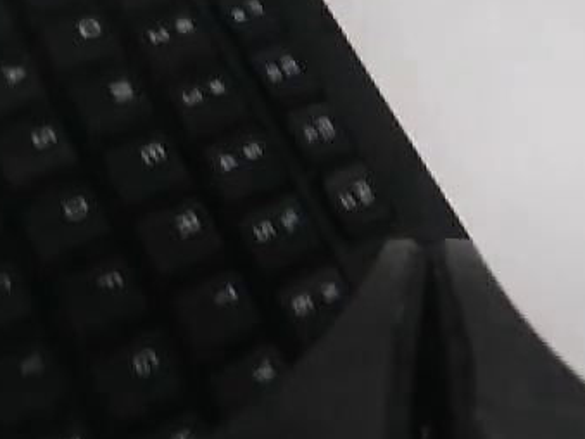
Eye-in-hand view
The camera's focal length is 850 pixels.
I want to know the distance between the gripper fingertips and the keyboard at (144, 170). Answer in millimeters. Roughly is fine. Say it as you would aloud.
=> Ninety-five millimetres
